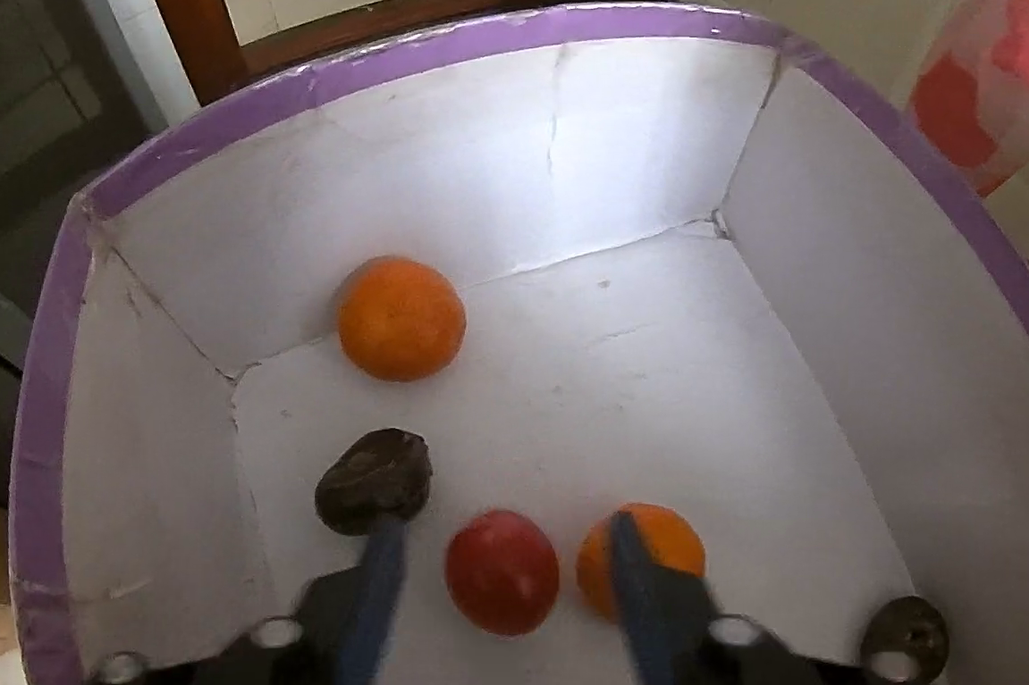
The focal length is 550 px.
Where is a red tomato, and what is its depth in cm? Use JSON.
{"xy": [502, 569], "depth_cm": 15.1}
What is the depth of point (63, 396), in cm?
9.7
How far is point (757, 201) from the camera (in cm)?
21.0
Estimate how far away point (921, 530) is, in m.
0.17
